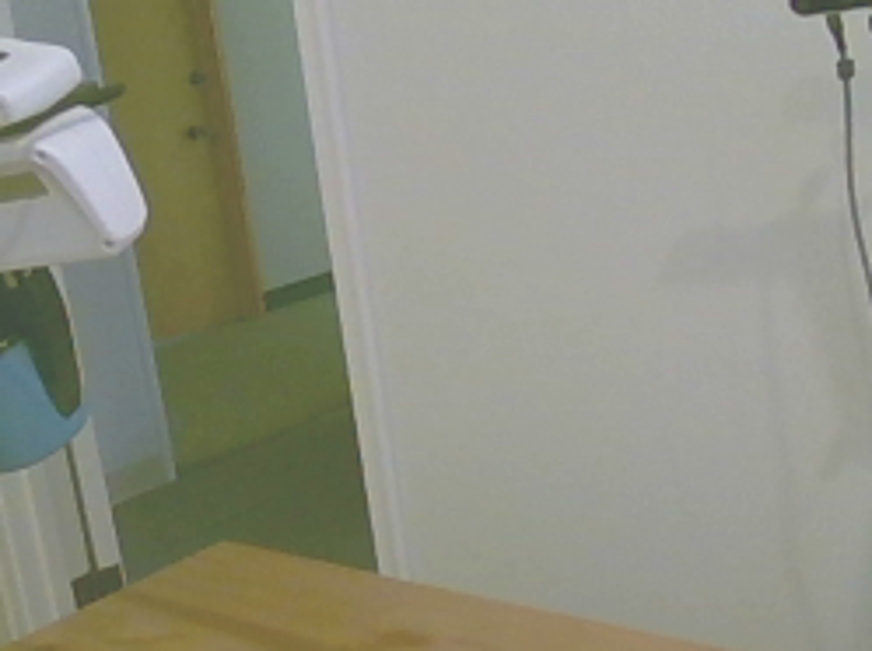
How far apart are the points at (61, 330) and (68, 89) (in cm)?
15.0
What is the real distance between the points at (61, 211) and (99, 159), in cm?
3.5
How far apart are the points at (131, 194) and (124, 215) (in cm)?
1.4
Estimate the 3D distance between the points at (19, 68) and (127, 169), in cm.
7.3
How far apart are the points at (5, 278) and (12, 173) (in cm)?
7.2
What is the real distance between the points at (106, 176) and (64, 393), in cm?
15.1
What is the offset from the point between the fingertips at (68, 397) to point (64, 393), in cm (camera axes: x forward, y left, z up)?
-1.6, -0.2, 0.2
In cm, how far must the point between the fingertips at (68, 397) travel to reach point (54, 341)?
4.4
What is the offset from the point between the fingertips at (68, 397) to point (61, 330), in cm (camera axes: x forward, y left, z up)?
-2.4, -0.2, 3.8
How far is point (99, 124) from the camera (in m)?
0.710
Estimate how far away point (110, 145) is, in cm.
71.2
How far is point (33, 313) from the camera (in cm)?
76.8
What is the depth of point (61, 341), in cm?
78.8
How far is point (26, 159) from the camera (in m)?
0.701
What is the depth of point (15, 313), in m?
0.773
